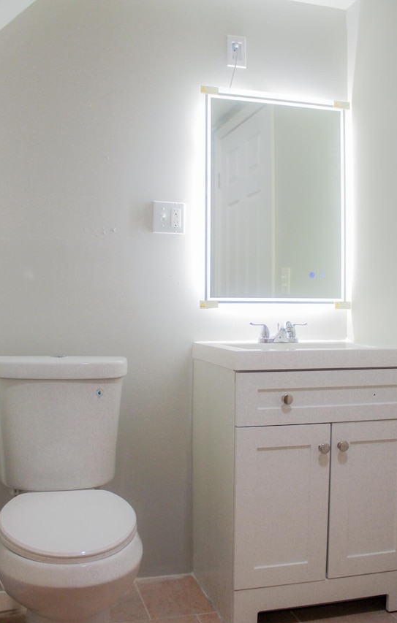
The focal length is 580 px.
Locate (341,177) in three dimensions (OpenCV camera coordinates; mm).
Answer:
(555, -518, 2272)

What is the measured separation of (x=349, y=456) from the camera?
5.79 feet

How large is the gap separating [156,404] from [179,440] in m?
0.16

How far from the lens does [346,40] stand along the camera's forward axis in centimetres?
228

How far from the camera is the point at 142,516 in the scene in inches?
80.4

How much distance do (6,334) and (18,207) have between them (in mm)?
423

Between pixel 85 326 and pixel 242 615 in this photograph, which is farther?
pixel 85 326

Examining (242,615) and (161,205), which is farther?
(161,205)

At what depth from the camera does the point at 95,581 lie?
3.99ft

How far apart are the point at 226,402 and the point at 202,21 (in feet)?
4.47

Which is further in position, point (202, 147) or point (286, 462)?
point (202, 147)

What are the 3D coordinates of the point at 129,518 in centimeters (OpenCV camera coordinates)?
(-17, 50, 141)

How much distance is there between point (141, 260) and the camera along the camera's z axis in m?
2.04

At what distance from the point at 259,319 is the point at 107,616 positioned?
3.72 ft

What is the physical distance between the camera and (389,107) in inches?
78.9

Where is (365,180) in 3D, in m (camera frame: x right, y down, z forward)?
(0.62, -0.48, 2.16)

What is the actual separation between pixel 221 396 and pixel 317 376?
0.30m

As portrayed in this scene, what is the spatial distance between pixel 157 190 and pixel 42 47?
60 centimetres

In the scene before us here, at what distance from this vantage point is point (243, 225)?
215cm

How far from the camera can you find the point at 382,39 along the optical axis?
6.70 ft

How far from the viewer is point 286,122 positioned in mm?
2206
